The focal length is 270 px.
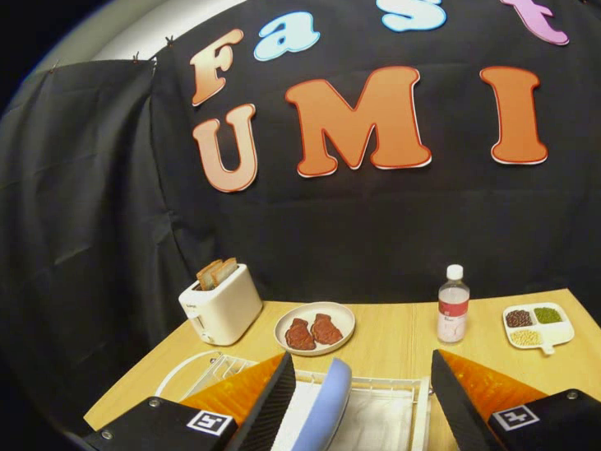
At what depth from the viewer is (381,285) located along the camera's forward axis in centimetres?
70.1

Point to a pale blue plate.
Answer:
(321, 416)

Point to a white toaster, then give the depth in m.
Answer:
(222, 304), 0.569 m

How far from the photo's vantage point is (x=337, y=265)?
747mm

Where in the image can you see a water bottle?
[453, 304]

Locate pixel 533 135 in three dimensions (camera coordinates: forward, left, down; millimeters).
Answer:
(419, -516, -264)

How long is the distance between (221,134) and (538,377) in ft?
3.48

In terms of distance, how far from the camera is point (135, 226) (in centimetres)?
91.2

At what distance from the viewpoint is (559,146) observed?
387mm

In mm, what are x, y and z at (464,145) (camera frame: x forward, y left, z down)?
(508, -361, -222)

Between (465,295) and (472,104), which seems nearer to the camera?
(465,295)

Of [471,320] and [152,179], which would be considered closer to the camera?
[471,320]

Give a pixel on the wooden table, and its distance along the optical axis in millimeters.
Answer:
(401, 334), 498 millimeters

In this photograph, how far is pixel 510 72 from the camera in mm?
392

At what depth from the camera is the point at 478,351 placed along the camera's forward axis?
0.38m

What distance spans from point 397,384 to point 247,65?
39.49 inches

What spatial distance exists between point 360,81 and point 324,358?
2.406 feet

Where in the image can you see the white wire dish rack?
(393, 441)

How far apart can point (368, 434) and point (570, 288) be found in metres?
0.69

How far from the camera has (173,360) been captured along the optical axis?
0.55 meters

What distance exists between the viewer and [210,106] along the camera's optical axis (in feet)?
2.61

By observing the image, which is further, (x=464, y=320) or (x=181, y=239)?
(x=181, y=239)
